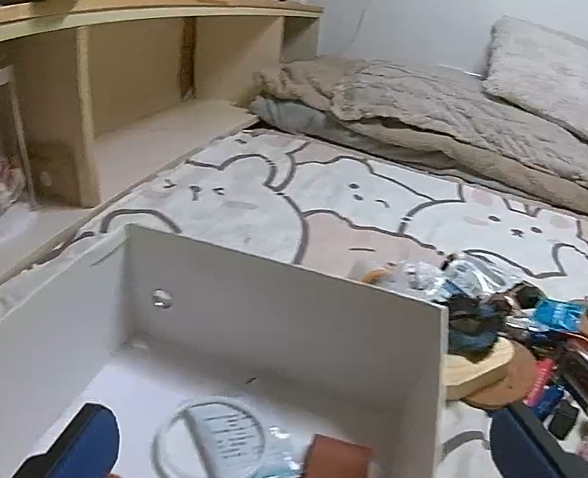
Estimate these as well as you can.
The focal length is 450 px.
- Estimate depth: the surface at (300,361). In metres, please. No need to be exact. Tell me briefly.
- 0.35 meters, roughly.
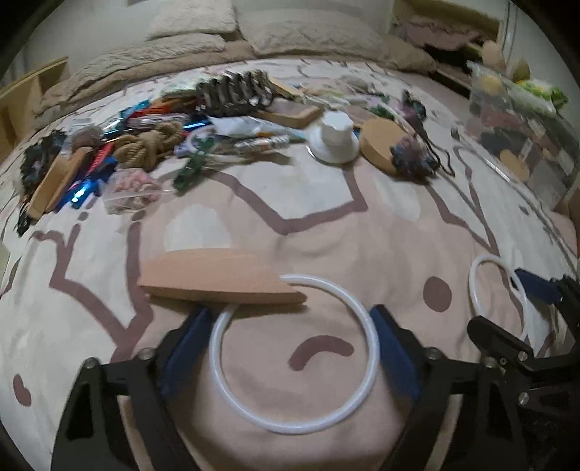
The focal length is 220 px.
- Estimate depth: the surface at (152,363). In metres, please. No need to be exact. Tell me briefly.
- 0.06 meters, roughly.
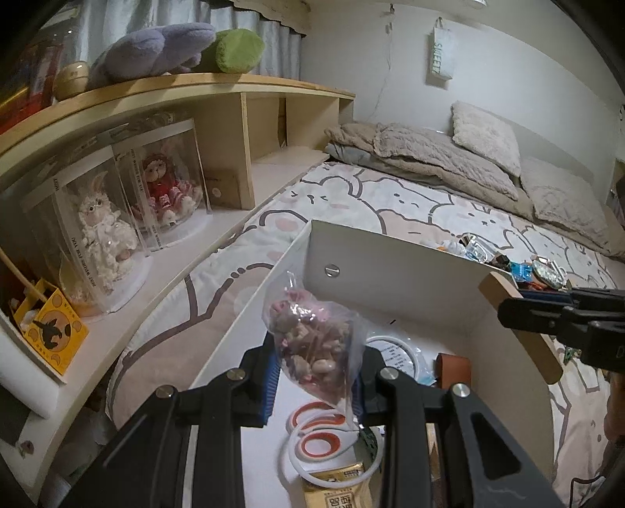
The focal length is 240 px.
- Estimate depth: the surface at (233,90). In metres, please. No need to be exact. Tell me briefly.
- 0.31 meters, roughly.
